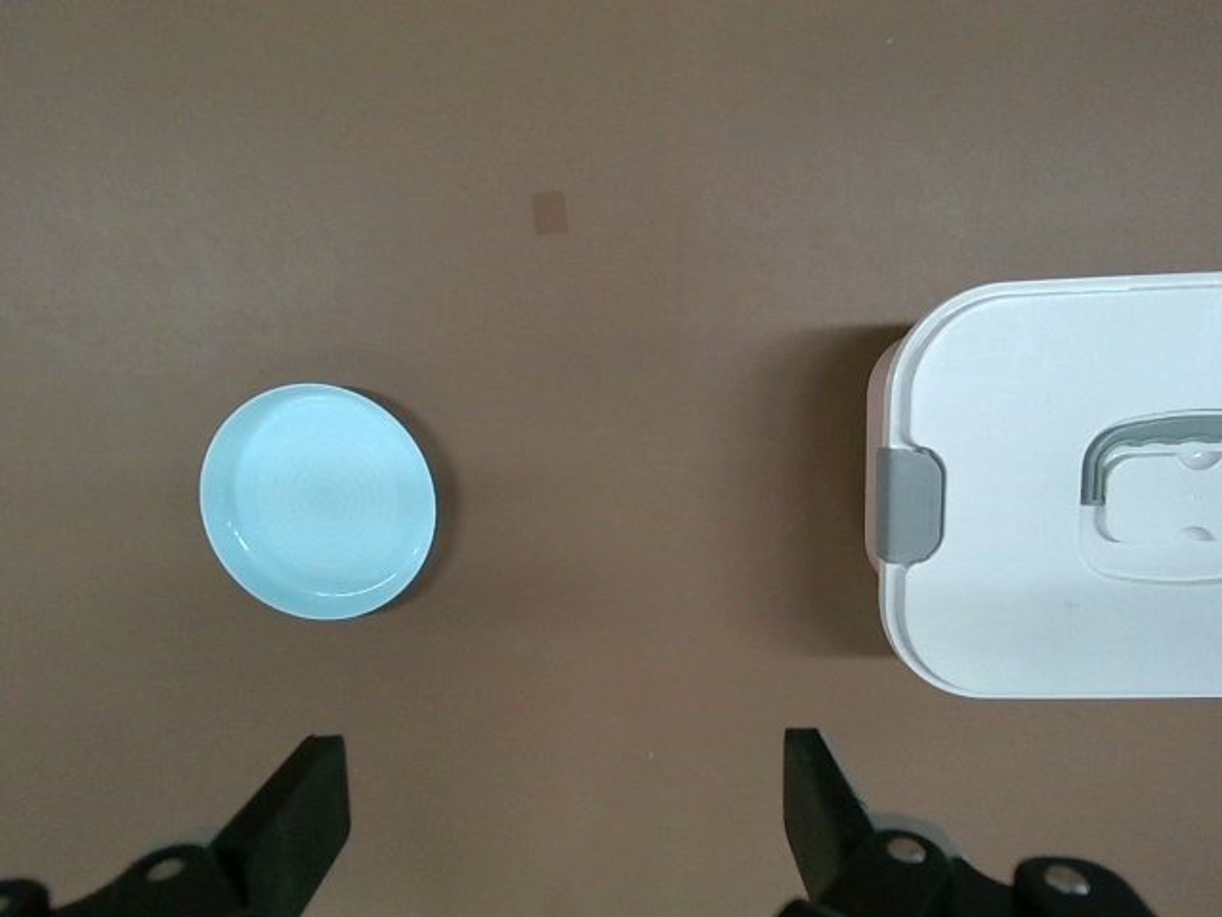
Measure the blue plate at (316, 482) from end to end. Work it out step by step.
Physical size ≈ 18.4 cm
Opposite edges: (318, 384), (318, 618)
Apparent size = 618 - 384 = 234 px
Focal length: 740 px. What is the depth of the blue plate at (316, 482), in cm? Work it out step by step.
Depth = focal length × physical size / apparent size = 740 × 18.4 / 234 = 58.2 cm
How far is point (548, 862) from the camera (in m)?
0.625
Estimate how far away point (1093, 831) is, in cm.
59.2
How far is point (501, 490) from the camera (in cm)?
57.5
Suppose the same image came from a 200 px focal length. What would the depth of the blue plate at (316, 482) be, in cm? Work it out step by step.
Depth = focal length × physical size / apparent size = 200 × 18.4 / 234 = 15.7 cm
